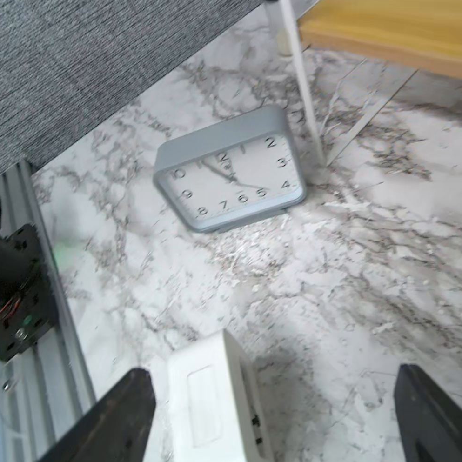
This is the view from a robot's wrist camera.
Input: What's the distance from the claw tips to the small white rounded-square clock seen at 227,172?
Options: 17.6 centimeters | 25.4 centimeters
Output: 25.4 centimeters
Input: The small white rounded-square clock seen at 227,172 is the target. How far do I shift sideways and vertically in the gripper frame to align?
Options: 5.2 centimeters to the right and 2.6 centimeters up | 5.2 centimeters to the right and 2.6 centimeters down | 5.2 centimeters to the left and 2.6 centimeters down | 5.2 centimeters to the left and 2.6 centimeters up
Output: 5.2 centimeters to the left and 2.6 centimeters down
